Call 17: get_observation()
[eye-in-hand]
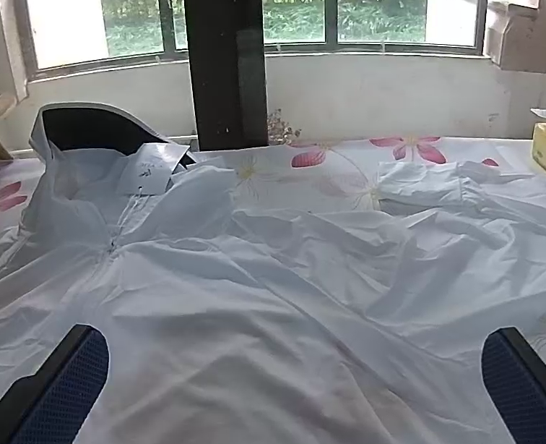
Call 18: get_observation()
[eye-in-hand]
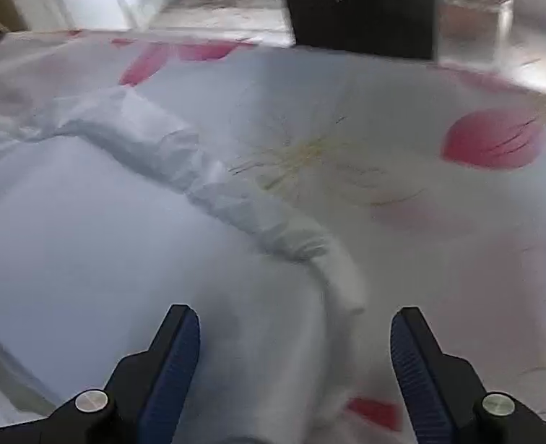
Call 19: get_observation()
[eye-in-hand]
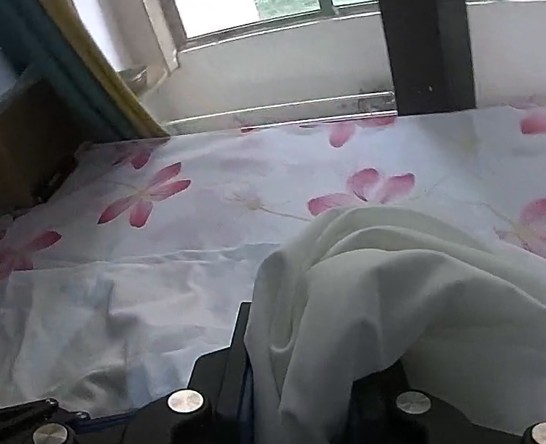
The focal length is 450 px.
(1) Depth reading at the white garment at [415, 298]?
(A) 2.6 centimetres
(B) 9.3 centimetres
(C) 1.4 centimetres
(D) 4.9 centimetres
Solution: B
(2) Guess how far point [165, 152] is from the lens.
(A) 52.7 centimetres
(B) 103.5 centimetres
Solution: A
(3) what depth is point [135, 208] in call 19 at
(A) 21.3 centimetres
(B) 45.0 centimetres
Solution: B
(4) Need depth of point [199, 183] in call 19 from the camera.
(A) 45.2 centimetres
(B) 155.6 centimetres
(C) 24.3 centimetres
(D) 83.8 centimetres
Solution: A
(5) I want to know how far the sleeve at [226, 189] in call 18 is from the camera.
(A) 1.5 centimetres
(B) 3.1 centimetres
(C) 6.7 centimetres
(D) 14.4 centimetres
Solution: D
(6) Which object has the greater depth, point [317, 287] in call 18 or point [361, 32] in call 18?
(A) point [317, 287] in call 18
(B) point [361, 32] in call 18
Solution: B
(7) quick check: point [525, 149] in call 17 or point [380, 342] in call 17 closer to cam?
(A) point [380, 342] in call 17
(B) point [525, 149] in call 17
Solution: A
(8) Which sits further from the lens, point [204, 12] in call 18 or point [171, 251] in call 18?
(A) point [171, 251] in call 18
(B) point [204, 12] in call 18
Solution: B
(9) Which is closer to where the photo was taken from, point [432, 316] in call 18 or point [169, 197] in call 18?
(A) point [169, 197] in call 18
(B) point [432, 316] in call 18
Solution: B
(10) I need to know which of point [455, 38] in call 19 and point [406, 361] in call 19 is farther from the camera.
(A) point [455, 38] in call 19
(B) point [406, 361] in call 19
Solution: A
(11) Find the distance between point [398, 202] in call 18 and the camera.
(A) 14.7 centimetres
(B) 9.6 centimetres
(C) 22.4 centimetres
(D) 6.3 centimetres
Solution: A
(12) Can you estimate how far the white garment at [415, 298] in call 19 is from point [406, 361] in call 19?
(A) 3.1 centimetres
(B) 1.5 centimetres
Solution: B
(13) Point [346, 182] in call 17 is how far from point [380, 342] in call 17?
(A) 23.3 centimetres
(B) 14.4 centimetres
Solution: A
